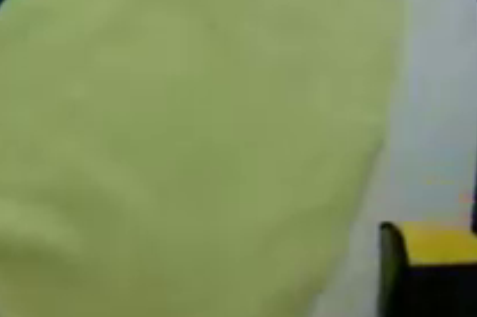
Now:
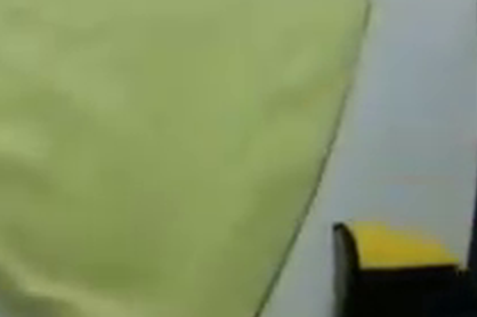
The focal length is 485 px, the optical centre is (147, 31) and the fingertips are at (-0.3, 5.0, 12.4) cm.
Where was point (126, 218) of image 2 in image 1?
[150, 313]
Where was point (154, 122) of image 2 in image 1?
[179, 227]
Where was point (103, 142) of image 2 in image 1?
[130, 239]
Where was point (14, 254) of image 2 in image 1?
out of view
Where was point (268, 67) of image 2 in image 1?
[285, 188]
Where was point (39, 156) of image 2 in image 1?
[72, 247]
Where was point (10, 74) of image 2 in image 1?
[50, 163]
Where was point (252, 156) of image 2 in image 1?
[263, 269]
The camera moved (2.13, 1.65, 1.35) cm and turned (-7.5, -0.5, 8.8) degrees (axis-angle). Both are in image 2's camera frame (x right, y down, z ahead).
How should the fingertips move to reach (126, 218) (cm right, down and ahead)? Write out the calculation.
In image 1: (150, 313)
Lens distortion: too large to triangulate
Estimated depth ≈ 14.0 cm
Right of the camera ≈ -0.6 cm
Down from the camera ≈ 5.7 cm
Offset = (right, down, depth) - fingertips = (-0.6, 5.7, 14.0) - (-0.3, 5.0, 12.4) = (-0.3, 0.7, 1.6) cm
Would the fingertips close on that exact spot? no
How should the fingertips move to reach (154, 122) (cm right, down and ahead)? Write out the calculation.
In image 1: (179, 227)
Lens distortion: too large to triangulate
Estimated depth ≈ 16.2 cm
Right of the camera = (x - centre x) × depth / focal length = (154 - 147) × 16.2 / 485 = 0.2 cm
Down from the camera = (y - centre y) × depth / focal length = (122 - 31) × 16.2 / 485 = 3.0 cm
Offset = (right, down, depth) - fingertips = (0.2, 3.0, 16.2) - (-0.3, 5.0, 12.4) = (0.5, -2.0, 3.8) cm
Would the fingertips close on that exact spot? no
